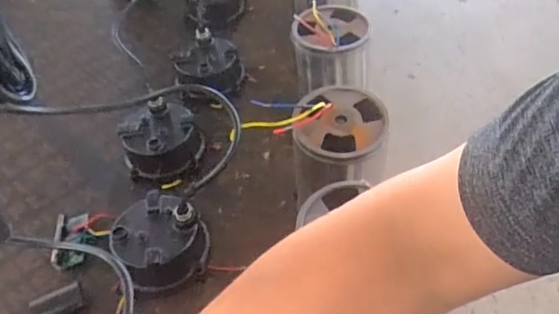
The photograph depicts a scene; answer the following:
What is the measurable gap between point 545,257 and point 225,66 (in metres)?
0.72

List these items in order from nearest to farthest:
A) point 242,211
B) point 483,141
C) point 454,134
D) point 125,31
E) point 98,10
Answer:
point 483,141 → point 242,211 → point 125,31 → point 98,10 → point 454,134

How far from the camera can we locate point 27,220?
80.1 cm

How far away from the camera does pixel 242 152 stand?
851 mm

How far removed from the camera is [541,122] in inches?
10.28

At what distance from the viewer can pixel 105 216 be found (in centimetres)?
75.4

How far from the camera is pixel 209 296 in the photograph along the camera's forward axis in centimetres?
68.2

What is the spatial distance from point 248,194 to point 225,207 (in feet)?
0.13

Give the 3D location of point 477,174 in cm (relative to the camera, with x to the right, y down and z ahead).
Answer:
(11.5, 1.1, 28.4)

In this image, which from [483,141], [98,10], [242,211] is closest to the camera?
[483,141]

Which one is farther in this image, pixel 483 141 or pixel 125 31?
pixel 125 31

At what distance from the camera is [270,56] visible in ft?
3.36

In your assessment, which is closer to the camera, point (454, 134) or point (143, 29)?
point (143, 29)

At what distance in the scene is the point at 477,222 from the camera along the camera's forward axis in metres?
0.28

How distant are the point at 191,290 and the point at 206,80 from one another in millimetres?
381

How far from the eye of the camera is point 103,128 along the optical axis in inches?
34.67

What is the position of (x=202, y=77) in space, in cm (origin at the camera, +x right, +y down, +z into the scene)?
(-13.4, -14.1, 90.7)

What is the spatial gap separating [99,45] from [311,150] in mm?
659

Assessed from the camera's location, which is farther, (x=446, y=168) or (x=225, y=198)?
(x=225, y=198)

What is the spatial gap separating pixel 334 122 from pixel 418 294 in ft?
1.06

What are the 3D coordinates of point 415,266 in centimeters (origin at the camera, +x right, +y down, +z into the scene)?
(8.2, 6.6, 30.2)

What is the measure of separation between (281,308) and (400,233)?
3.32 inches

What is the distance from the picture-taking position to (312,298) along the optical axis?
1.006 ft
